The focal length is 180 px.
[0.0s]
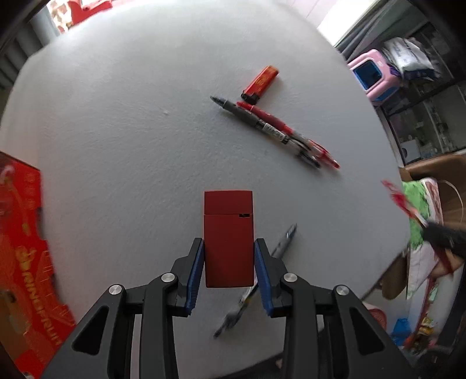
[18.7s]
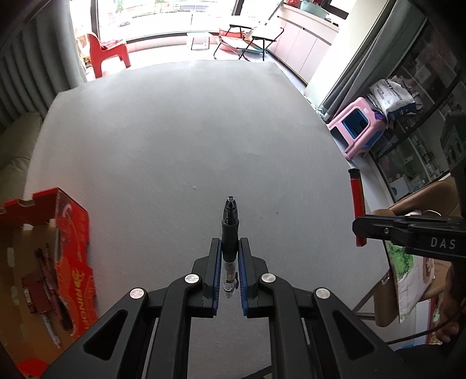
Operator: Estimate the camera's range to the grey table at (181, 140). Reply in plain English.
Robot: I'd estimate 28.7 cm.
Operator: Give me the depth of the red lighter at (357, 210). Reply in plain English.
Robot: It's roughly 13.1 cm from the lens.
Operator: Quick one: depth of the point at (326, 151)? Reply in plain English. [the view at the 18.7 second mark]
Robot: 36.0 cm or so.
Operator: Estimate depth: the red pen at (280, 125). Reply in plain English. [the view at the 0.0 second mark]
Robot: I'd estimate 16.3 cm.
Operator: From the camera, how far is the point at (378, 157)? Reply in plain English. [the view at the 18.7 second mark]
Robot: About 121.9 cm.
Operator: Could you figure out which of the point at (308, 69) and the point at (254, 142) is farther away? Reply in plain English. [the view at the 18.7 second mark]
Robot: The point at (308, 69) is farther.
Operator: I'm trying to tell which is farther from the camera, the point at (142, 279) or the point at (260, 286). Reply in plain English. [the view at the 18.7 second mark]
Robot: That would be the point at (142, 279).
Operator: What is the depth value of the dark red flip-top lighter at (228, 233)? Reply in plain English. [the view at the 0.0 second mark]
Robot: I'd say 11.5 cm.
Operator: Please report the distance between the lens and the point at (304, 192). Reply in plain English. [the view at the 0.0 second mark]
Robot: The camera is 16.7 cm from the point at (304, 192).
